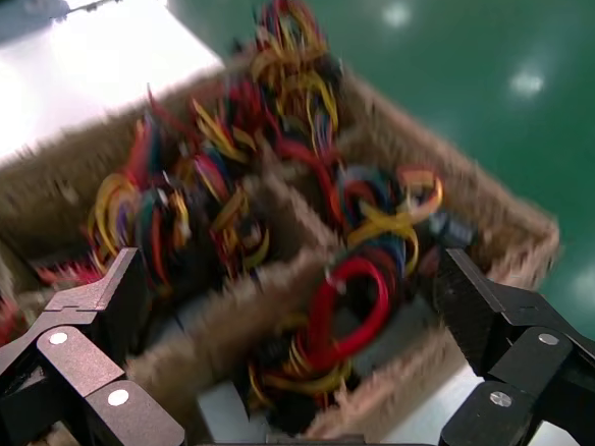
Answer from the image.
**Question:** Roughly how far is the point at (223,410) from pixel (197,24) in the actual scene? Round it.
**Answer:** 200 cm.

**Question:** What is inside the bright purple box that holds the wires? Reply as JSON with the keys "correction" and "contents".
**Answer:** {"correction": "The box is brown, not purple.", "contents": "bundles of multicoloured wires"}

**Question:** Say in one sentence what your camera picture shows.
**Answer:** It shows bundles of colourful wires in a divided brown cardboard box, seen between the black fingers of a gripper.

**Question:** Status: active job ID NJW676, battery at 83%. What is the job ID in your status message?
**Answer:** The active job ID is NJW676.

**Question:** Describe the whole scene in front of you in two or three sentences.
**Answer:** A worn brown cardboard box with ragged dividers holds bundles of red, yellow, black and blue wires. It sits over a white surface, with a shiny green surface beyond it on the right. Black gripper fingers reach in from the lower left and lower right corners.

